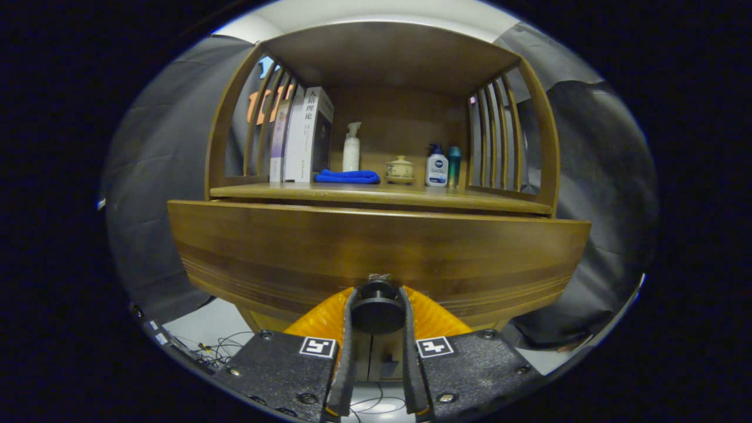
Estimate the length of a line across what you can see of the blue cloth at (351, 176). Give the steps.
True size ≈ 14.3 cm
Opposite edges: (315, 175), (379, 177)
Size in pixels = √((379 - 315)² + (177 - 175)²) = 64 px
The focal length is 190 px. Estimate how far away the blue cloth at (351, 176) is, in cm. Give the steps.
Distance = focal length × true size / size in pixels = 190 × 14.3 / 64 = 42.5 cm
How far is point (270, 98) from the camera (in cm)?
31.0
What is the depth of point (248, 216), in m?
0.132
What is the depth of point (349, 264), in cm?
14.3
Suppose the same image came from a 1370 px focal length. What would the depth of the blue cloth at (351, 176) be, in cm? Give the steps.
Distance = focal length × true size / size in pixels = 1370 × 14.3 / 64 = 306.1 cm
